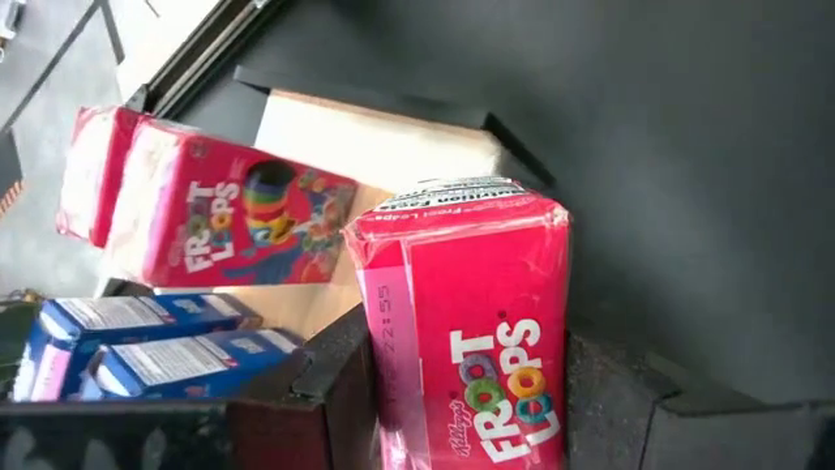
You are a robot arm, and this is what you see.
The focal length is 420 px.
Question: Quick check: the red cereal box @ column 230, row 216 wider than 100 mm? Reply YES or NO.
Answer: NO

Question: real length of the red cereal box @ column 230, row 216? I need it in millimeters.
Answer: 124

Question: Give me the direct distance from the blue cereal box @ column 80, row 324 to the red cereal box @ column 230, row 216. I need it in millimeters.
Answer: 99

